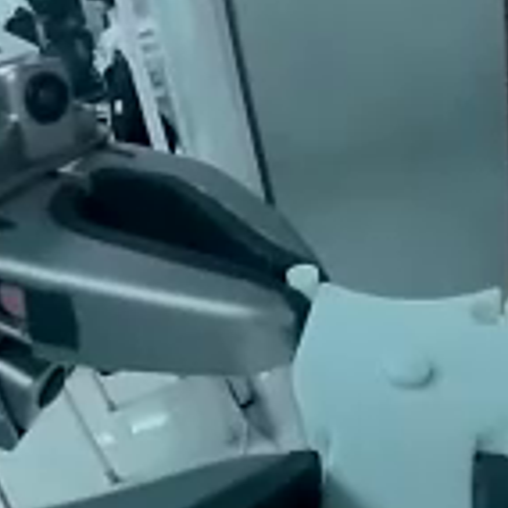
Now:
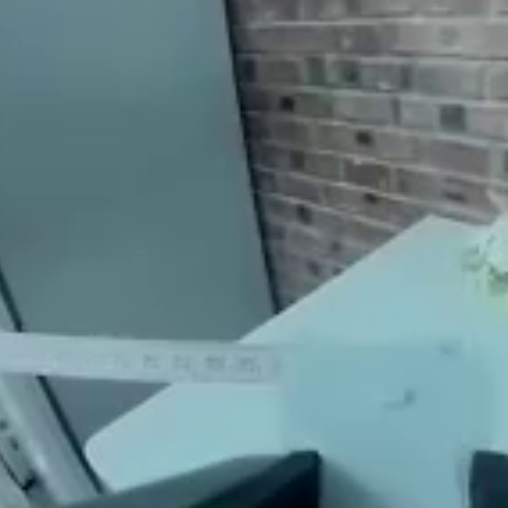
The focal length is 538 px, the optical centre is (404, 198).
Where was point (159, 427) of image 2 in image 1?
hidden
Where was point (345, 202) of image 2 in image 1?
out of view
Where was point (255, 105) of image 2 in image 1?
out of view
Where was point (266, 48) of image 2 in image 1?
out of view
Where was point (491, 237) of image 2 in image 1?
out of view
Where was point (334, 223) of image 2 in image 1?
out of view
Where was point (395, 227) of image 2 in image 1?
out of view
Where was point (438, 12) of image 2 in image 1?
out of view
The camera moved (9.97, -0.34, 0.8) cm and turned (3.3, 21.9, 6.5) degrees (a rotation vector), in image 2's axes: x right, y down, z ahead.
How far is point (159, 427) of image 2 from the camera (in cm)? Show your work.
In image 1: hidden, so can't triangulate
Depth: about 47.3 cm
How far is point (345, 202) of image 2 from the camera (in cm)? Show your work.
In image 1: out of view, so can't triangulate
Depth: about 100.5 cm
